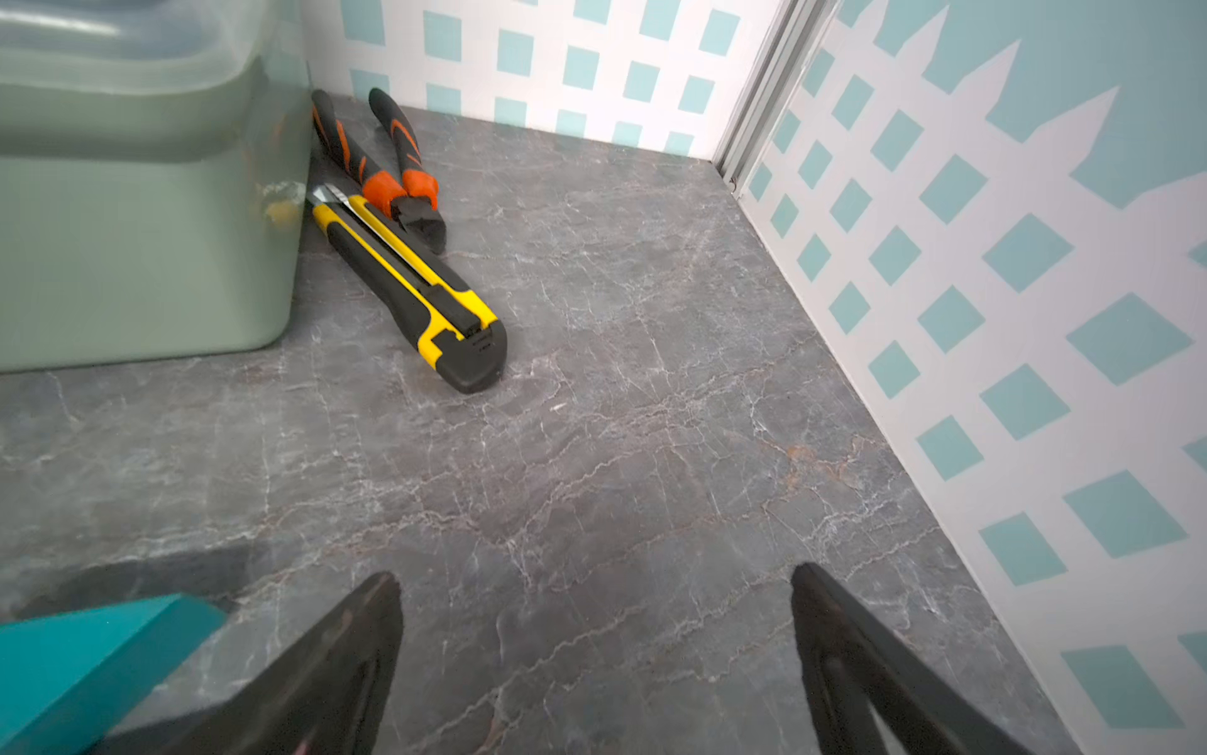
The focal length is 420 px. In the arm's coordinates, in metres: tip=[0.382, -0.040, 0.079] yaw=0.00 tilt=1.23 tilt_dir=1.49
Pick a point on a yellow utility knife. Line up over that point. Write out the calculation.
Yellow utility knife: at (410, 281)
Spot straight below the gripper: (551, 668)
Gap right in the picture ≈ -0.085 m
Gap up in the picture ≈ 0.143 m
Picture right, in the arm's axes = (cos(yaw), sin(yaw)) = (cos(0.00), sin(0.00)) = (1.000, 0.000)
Picture up, in the arm's axes = (-sin(yaw), cos(yaw)) = (0.000, 1.000)
Move = gap right × picture right + gap up × picture up = -0.085 × (1.000, 0.000) + 0.143 × (0.000, 1.000) = (-0.085, 0.143) m
Target = tip + move = (0.382, -0.040) + (-0.085, 0.143) = (0.297, 0.103) m
Length of the move = √((-0.085)² + 0.143²) = 0.166 m
Lined up before the move (within 0.02 m)? 0.166 ≥ 0.02, so no
